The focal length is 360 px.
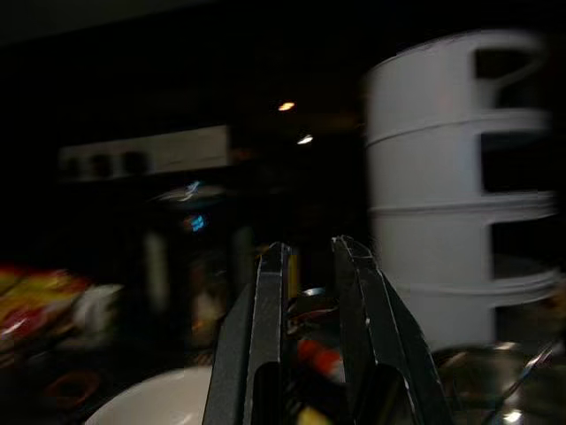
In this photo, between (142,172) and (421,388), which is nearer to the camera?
(421,388)

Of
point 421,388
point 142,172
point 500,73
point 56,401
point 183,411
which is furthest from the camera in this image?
point 142,172

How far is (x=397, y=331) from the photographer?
0.071m

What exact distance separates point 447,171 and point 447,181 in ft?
0.040

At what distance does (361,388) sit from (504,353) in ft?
1.092

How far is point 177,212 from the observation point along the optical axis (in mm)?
450

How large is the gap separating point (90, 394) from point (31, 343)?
8.05 inches

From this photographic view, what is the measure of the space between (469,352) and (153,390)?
1.020 ft

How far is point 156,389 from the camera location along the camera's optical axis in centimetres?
35.6

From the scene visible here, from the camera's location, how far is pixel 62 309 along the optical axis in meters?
0.608

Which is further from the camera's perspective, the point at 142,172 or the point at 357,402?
the point at 142,172

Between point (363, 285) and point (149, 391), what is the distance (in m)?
0.350

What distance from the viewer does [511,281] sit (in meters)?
0.439

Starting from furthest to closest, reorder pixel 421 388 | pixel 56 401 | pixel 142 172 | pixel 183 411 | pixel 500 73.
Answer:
pixel 142 172 > pixel 500 73 > pixel 56 401 > pixel 183 411 > pixel 421 388

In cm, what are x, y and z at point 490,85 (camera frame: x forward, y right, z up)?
(47.8, 27.0, 16.4)

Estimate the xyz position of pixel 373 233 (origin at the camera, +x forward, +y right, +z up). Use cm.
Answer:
(55.1, 13.2, -3.7)

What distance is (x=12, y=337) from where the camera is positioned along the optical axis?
54.3 cm

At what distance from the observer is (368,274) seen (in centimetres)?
8.4

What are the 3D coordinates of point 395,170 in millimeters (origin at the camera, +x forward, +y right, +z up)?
(490, 147, 52)

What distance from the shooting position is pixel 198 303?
492 mm

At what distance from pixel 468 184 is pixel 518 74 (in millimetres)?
208

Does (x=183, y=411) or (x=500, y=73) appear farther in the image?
(x=500, y=73)

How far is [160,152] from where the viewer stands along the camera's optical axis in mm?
749
